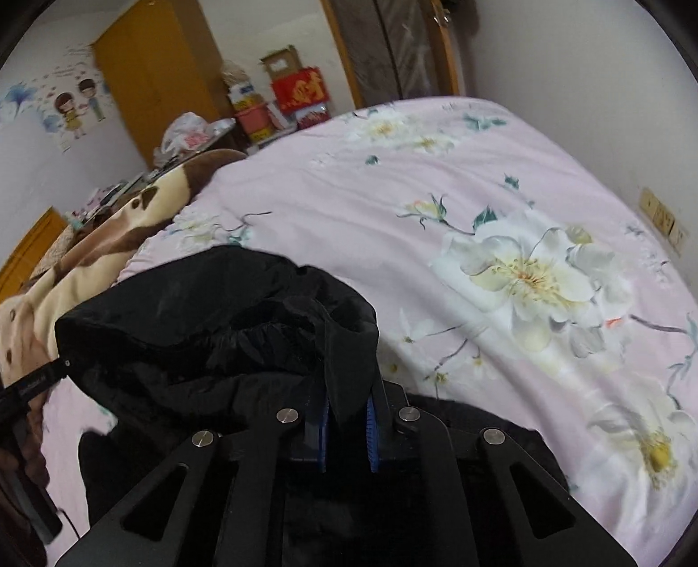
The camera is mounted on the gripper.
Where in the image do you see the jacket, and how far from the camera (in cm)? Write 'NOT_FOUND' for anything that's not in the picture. <221, 323>, 20.3 cm
